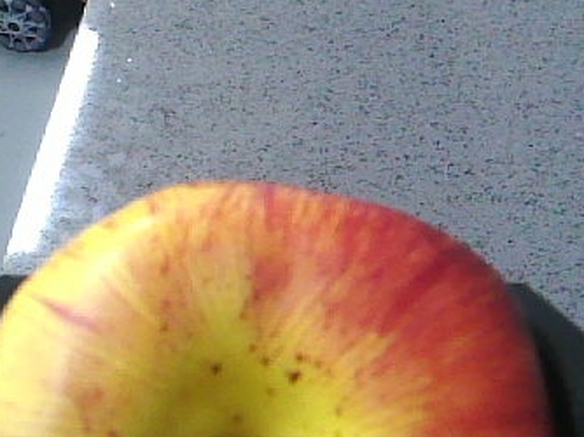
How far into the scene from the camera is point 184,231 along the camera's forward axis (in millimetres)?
94

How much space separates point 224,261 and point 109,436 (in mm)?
20

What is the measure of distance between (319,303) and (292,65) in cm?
50.0

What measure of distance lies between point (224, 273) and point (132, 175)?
0.436m

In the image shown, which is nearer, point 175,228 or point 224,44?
point 175,228

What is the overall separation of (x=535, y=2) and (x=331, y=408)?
57.8 centimetres

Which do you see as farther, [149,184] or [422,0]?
[422,0]

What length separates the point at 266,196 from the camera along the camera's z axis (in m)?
0.100

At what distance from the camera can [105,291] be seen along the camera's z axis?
90 millimetres

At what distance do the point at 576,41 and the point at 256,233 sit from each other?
0.540 metres

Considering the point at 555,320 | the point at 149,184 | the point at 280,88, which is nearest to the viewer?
the point at 555,320

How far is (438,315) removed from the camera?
92mm

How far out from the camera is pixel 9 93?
184.9 cm

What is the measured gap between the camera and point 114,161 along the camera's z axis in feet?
1.722

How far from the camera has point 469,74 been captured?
56.4cm

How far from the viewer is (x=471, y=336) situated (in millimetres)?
92

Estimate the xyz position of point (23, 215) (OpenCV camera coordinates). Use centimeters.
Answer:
(-15.5, -0.2, 49.6)

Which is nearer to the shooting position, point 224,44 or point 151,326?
point 151,326

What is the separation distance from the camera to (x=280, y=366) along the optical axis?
0.089 m

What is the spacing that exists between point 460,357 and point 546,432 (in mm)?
11

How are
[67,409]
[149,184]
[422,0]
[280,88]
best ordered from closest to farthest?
[67,409] < [149,184] < [280,88] < [422,0]

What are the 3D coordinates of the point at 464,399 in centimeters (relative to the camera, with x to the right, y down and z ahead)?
(1.7, 1.8, 8.8)

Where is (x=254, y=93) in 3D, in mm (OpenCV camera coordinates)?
(-25, -82, 560)
